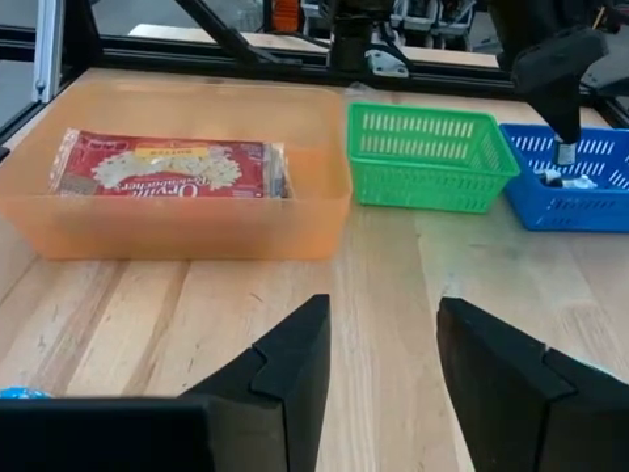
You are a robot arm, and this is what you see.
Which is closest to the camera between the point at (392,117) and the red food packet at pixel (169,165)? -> The red food packet at pixel (169,165), I think.
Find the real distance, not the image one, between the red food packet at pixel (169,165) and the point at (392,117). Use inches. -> Looks like 9.0 in.
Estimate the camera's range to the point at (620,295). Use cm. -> 32.7 cm.
